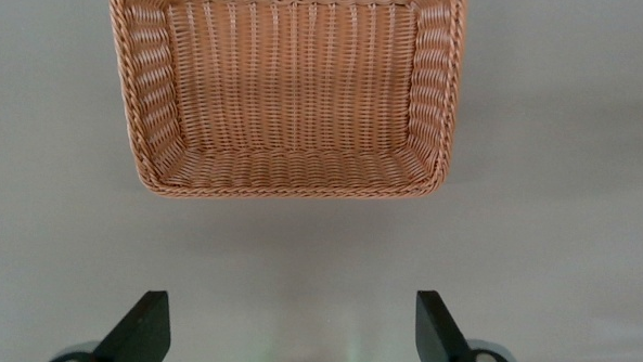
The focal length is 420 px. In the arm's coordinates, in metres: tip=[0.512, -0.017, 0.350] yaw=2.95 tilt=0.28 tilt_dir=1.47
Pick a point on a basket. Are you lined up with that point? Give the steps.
Basket: pixel (290, 78)
Going straight down, the gripper lands at: (302, 86)
Gap right in the image: about -0.014 m
Gap up in the image: about 0.009 m
Image right, in the arm's axes = (cos(yaw), sin(yaw)) = (cos(2.95), sin(2.95)) = (-0.982, 0.190)
Image up, in the arm's axes = (-sin(yaw), cos(yaw)) = (-0.190, -0.982)
Move = gap right * image right + gap up * image up = -0.014 * (-0.982, 0.190) + 0.009 * (-0.190, -0.982) = (0.012, -0.011) m
Goal = tip + move = (0.512, -0.017) + (0.012, -0.011) = (0.524, -0.028) m
Length of the move = sqrt(0.012^2 + (-0.011)^2) = 0.016 m
Lined up (within 0.02 m)? 0.016 < 0.02, so yes
